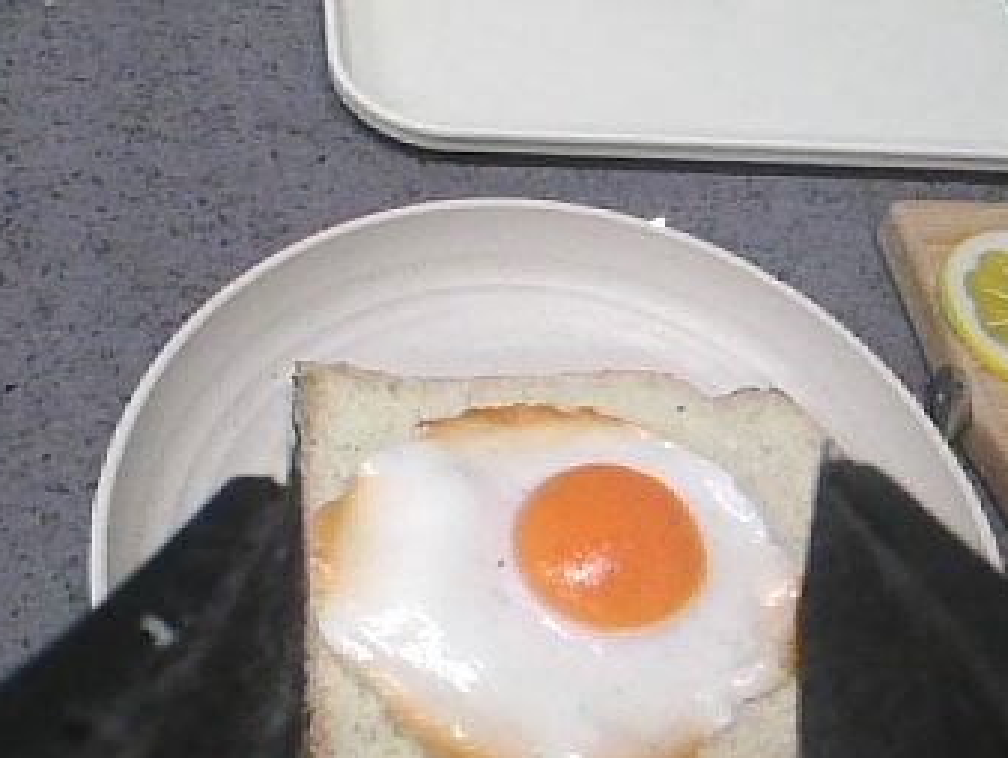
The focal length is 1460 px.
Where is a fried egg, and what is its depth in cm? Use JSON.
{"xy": [562, 598], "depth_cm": 30.5}
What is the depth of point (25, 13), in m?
0.434
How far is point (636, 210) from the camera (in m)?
0.429
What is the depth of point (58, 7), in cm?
43.9
